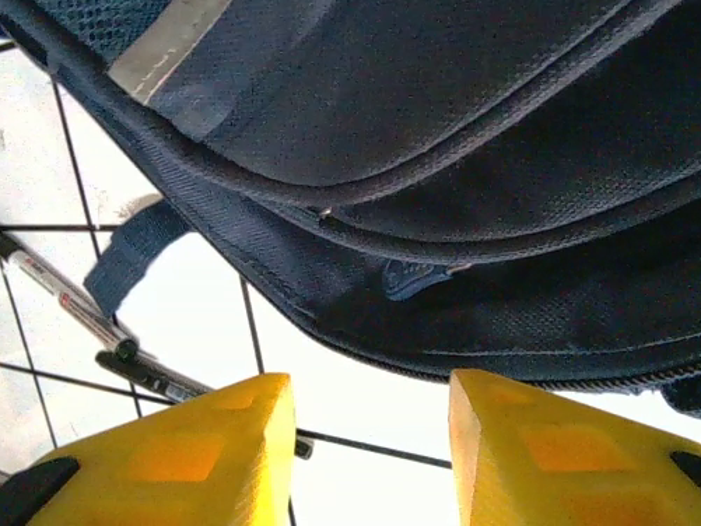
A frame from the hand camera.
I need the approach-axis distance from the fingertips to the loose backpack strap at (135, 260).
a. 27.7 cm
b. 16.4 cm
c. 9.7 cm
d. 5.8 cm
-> b.
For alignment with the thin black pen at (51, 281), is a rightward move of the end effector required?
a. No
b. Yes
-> a.
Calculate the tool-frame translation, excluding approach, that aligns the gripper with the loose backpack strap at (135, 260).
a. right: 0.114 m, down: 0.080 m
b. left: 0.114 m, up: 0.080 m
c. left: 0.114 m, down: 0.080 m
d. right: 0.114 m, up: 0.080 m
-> c.
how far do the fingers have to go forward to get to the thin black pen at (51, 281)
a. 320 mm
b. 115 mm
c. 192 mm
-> c.
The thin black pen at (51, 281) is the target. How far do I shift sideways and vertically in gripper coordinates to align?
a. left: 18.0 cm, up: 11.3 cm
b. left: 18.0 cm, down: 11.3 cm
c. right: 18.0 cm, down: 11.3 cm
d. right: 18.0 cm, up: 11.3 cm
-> b.
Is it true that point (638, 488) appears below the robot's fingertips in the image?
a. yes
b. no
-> a.
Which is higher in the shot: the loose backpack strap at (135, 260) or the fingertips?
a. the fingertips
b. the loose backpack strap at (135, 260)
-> b.
